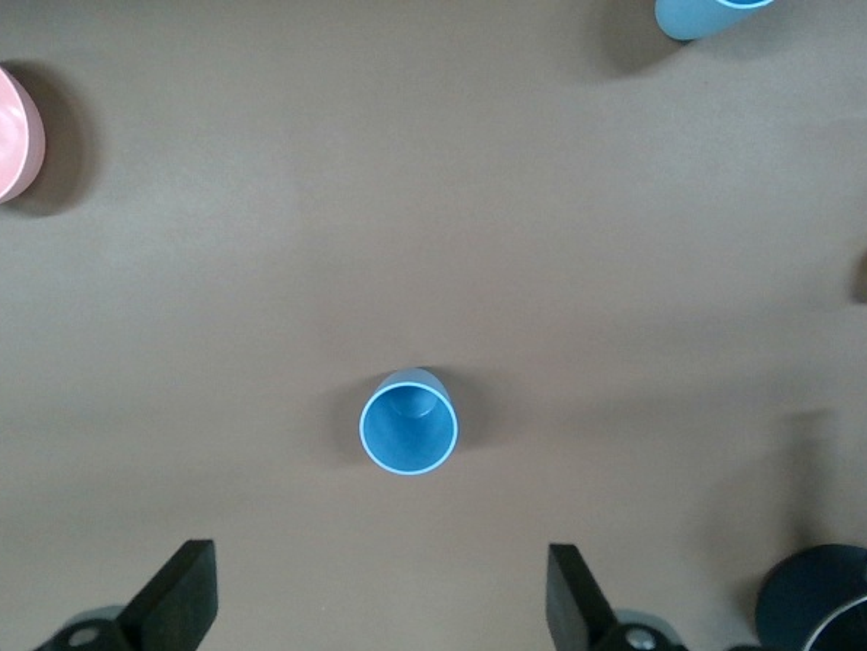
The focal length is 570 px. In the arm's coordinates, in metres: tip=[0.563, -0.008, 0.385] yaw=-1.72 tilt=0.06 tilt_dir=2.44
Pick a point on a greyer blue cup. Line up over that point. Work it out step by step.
Greyer blue cup: at (409, 425)
Spot straight below the gripper: (422, 345)
Gap right in the picture ≈ -0.012 m
Gap up in the picture ≈ -0.073 m
Picture right, in the arm's axes = (cos(yaw), sin(yaw)) = (cos(-1.72), sin(-1.72)) = (-0.149, -0.989)
Picture up, in the arm's axes = (-sin(yaw), cos(yaw)) = (0.989, -0.149)
Move = gap right * picture right + gap up * picture up = -0.012 * (-0.149, -0.989) + (-0.073) * (0.989, -0.149) = (-0.070, 0.023) m
New position = tip + move = (0.563, -0.008) + (-0.070, 0.023) = (0.493, 0.015) m
Distance to move = sqrt((-0.070)^2 + 0.023^2) = 0.074 m
Already lined up (within 0.02 m)? 0.074 >= 0.02, so no
